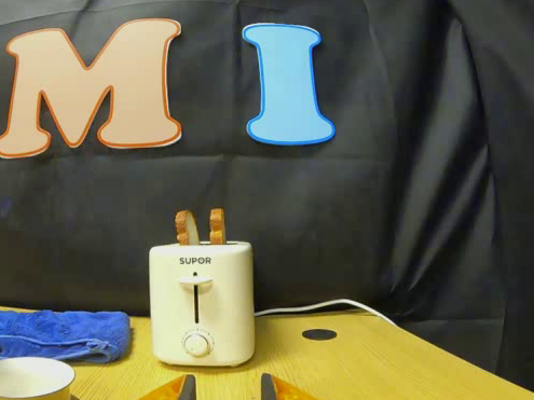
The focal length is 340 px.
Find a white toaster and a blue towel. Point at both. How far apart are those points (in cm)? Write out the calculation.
White toaster: pixel (201, 274), depth ≈ 38.0 cm
Blue towel: pixel (76, 336), depth ≈ 41.0 cm
Difference across the image ≈ 20.7 cm
Depth difference = 41.0 - 38.0 = 3.0 cm
Total distance = sqrt(difference across the image^2 + depth difference^2) = sqrt(20.7^2 + 3.0^2) = 20.9 cm
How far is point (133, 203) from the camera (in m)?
0.592
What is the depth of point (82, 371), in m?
0.356
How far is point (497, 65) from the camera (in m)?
0.481
